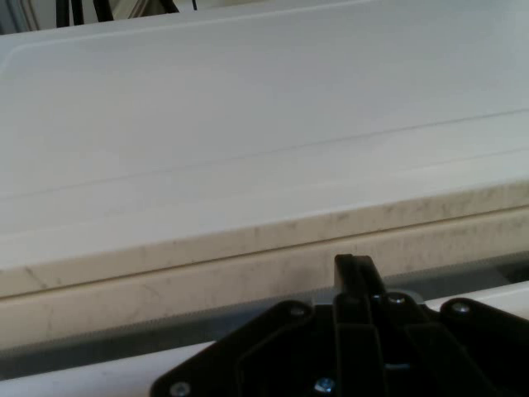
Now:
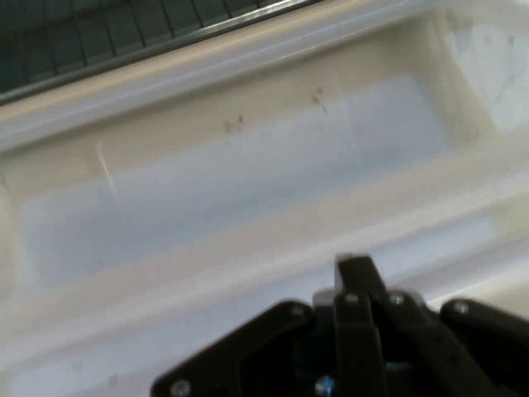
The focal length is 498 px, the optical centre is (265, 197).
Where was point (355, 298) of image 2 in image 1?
on the gripper
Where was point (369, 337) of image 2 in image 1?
on the gripper
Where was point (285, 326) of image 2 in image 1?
on the gripper
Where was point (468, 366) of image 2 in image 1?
on the gripper
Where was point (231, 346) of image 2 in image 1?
on the gripper
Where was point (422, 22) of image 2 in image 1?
out of view
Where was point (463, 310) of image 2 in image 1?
on the gripper
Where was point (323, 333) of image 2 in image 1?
on the gripper
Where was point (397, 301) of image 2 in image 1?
on the gripper
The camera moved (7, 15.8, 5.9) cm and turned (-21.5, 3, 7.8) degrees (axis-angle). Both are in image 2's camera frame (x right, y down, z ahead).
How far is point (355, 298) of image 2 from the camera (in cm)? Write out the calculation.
In image 1: it moves with the camera, so can't triangulate
Depth ~ 13.4 cm
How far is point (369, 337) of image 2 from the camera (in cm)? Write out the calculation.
In image 1: it moves with the camera, so can't triangulate
Depth ~ 10.9 cm
